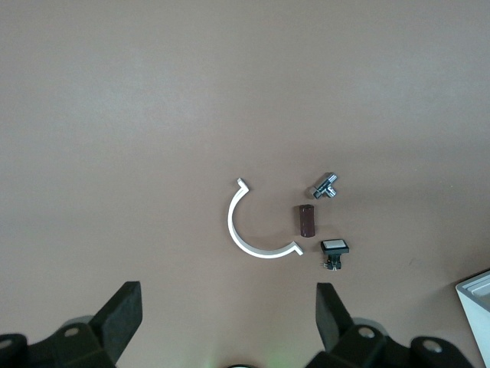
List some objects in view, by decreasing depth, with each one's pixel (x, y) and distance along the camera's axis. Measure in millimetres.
white curved plastic part: [293, 246], 610 mm
dark brown cylinder: [306, 211], 591 mm
metal T-shaped connector: [324, 187], 585 mm

